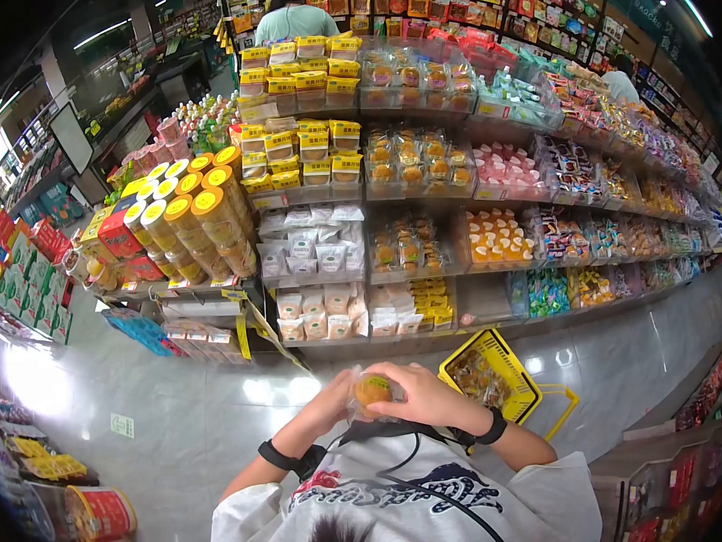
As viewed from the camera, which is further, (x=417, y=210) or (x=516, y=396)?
(x=516, y=396)

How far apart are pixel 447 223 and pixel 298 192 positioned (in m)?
0.512

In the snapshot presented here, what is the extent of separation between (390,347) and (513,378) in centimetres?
58.3

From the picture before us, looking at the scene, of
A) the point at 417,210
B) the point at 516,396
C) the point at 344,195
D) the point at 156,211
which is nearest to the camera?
the point at 156,211

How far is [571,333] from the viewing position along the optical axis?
1457mm

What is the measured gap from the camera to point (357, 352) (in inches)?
49.77

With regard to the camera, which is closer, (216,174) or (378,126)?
(216,174)

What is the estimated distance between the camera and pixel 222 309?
0.870m

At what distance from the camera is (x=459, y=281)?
3.518 feet

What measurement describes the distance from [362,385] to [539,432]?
1478 mm

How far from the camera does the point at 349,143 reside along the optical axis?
0.627 meters

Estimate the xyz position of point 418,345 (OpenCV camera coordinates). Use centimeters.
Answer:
(28.1, 35.9, 129.6)

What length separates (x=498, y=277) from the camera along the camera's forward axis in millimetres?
1024

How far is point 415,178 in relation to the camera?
0.648m

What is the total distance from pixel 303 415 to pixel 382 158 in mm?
576

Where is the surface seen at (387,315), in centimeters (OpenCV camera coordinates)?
(8.4, 14.3, 87.5)

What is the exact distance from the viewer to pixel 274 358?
4.511ft

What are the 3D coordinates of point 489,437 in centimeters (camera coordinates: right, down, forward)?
(17.4, 22.5, 29.9)

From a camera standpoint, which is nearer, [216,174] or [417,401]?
[417,401]

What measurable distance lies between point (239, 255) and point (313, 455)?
0.503 meters

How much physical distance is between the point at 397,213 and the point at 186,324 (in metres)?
0.881

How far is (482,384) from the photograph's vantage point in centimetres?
104.7

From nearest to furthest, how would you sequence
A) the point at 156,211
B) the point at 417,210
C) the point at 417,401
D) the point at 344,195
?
1. the point at 417,401
2. the point at 156,211
3. the point at 344,195
4. the point at 417,210
